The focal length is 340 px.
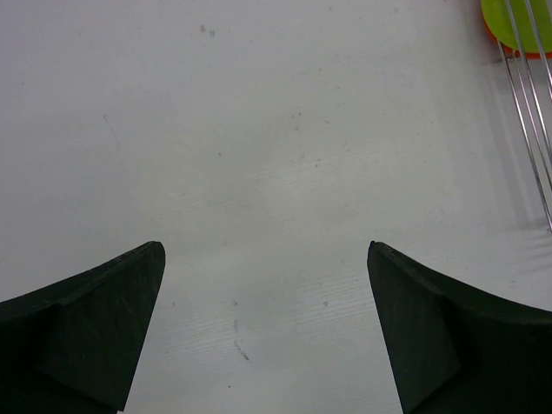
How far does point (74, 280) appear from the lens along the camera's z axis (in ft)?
0.323

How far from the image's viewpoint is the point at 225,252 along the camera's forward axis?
1.132ft

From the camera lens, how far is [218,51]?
0.360 meters

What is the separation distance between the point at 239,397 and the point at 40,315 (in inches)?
12.27

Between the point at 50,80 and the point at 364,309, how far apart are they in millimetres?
399

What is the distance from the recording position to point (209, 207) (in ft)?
1.140

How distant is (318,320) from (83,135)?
30.5 centimetres

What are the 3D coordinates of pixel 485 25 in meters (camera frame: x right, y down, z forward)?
(0.237, -0.205, 0.381)

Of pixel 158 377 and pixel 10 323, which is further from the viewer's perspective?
pixel 158 377

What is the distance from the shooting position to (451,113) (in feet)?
1.221

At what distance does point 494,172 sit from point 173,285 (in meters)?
0.364

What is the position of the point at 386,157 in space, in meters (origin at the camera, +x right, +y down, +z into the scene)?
(0.118, -0.053, 0.364)

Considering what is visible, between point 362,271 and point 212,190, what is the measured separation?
176 millimetres

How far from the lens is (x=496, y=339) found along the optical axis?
6.2cm

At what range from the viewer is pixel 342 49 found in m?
0.370

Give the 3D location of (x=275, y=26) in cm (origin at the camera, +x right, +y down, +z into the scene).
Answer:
(-0.1, -19.5, 36.7)

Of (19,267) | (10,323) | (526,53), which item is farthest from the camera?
(526,53)

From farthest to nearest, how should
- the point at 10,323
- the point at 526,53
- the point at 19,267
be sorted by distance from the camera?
the point at 526,53, the point at 19,267, the point at 10,323

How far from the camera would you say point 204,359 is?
0.336 meters

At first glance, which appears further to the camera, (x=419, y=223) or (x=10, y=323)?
(x=419, y=223)

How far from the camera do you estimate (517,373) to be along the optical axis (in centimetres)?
5.8

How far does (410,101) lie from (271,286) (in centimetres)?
25.0

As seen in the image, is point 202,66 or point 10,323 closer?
point 10,323
